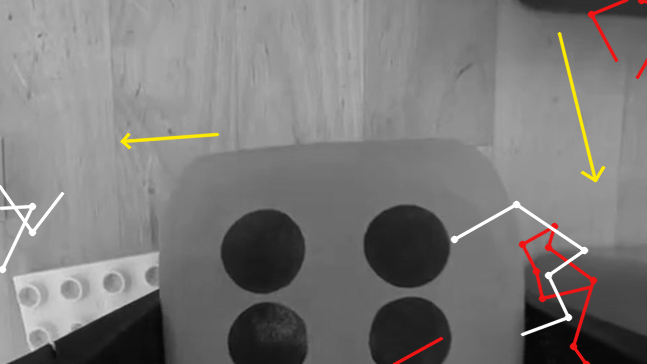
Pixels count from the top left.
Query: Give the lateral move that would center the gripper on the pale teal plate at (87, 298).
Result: Left by 8.6 cm.
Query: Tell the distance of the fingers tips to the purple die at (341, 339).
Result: Around 2.1 cm.
